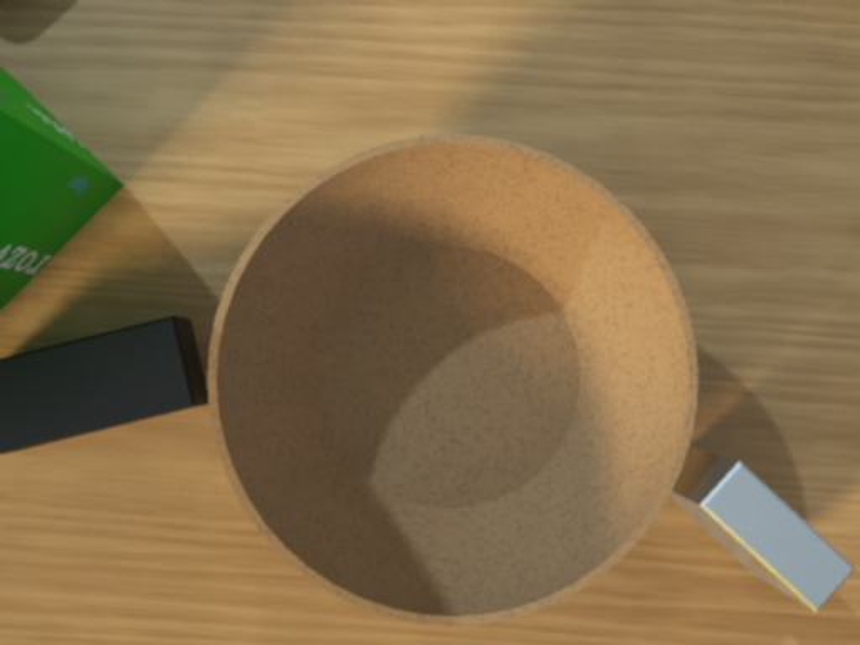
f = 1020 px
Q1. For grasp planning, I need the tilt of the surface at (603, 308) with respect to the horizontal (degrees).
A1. 54°

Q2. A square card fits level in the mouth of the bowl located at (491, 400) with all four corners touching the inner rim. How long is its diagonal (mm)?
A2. 117 mm

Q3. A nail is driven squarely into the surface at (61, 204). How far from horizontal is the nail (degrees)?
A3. 0°

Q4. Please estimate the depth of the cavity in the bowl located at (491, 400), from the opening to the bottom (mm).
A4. 38 mm

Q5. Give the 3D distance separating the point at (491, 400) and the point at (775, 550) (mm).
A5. 87 mm

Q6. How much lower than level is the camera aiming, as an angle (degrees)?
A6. 87°

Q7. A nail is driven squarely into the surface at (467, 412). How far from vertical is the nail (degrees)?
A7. 0°

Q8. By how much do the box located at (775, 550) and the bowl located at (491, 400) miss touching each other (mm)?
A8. 5 mm

